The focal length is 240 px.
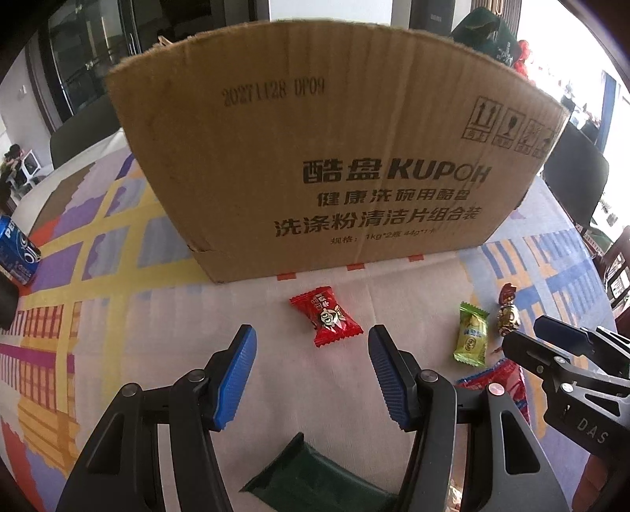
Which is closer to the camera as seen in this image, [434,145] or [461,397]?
[461,397]

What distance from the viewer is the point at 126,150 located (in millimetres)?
311

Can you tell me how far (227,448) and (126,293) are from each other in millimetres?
149

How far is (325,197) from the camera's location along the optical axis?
10.8 cm

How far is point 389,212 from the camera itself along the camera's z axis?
0.12 m

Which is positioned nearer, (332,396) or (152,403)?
(152,403)

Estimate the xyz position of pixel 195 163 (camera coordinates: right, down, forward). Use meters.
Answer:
(-0.044, -0.040, 0.079)

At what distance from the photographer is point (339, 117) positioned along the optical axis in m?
0.07

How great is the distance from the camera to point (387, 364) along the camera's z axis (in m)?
0.09

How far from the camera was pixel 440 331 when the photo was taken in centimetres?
14.7

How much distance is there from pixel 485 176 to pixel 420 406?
0.12 metres

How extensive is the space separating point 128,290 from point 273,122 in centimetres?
18.5

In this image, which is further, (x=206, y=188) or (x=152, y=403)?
(x=206, y=188)

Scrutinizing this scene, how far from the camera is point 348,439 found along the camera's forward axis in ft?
0.38

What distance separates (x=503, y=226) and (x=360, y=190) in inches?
8.18

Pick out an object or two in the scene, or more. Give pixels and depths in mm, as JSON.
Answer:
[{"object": "red square-wrapped candy", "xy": [326, 320], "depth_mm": 138}]

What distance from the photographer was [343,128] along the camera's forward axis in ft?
0.25

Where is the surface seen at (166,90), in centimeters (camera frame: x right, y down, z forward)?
(-4.6, -5.6, 5.0)
